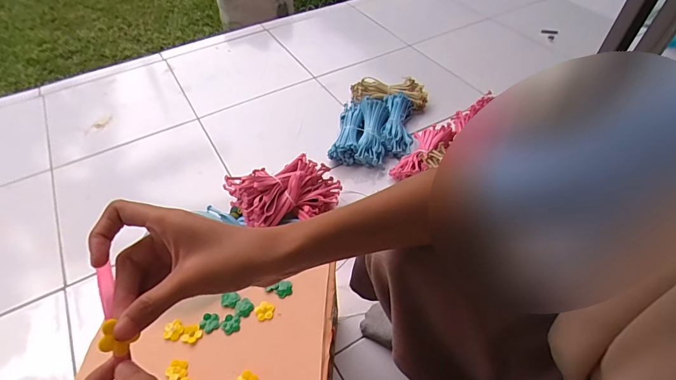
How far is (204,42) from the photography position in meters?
1.370

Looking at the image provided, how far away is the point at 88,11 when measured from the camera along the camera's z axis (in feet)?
6.299

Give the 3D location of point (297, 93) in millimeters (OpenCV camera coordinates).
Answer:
(-119, -286, 1118)

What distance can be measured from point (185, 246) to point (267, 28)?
4.395ft

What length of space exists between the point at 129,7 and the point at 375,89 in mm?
1663

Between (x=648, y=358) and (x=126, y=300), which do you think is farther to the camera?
(x=126, y=300)

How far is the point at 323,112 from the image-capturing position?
3.703 ft

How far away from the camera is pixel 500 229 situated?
1.044ft

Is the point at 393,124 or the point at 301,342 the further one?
the point at 393,124

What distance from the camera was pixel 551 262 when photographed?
0.322 meters

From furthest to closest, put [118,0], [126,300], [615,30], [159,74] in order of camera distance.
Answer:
[118,0] > [159,74] > [615,30] > [126,300]

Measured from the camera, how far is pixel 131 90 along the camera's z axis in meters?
1.228

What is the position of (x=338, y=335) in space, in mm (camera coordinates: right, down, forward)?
(2, 266, 694)

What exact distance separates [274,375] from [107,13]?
218.7 cm

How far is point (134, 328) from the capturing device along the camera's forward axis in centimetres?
23.1

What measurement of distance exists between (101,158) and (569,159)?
1.077m

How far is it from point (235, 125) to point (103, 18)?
4.576 ft

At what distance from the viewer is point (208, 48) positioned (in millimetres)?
1323

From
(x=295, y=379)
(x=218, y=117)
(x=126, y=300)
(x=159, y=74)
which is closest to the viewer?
(x=126, y=300)

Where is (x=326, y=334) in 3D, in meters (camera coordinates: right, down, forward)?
(-0.014, 0.172, 0.451)

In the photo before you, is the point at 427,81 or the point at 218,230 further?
the point at 427,81

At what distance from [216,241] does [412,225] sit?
0.152 m

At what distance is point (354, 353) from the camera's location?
0.671 meters
